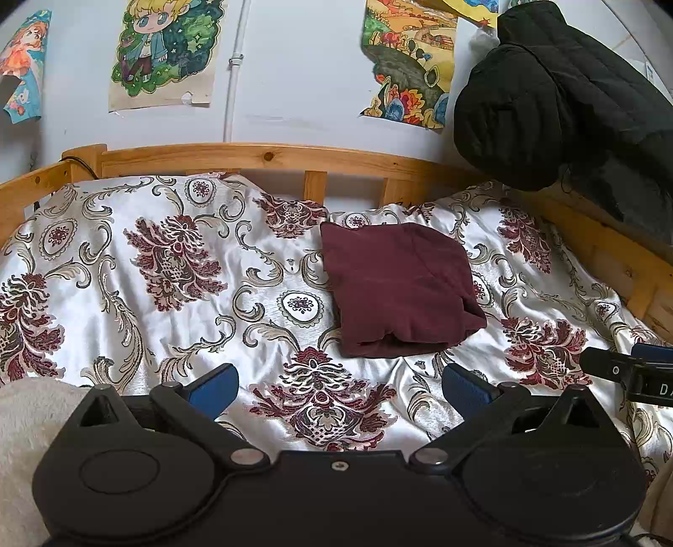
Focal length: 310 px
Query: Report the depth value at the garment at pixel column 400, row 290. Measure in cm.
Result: 42.4 centimeters
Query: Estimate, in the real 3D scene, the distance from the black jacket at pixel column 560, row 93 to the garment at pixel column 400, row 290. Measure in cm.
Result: 48.1 centimeters
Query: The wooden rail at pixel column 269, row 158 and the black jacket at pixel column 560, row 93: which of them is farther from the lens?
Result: The wooden rail
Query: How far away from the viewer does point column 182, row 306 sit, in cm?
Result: 37.9 centimeters
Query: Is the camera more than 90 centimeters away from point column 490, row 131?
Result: No
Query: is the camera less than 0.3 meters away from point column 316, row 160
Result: No
